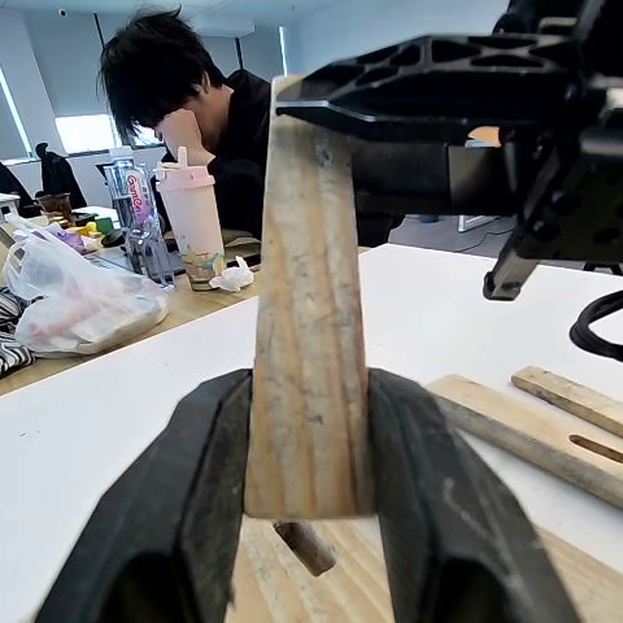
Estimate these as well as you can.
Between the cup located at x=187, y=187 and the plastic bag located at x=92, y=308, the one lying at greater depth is the cup.
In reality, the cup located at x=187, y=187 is 7.9 cm wide.
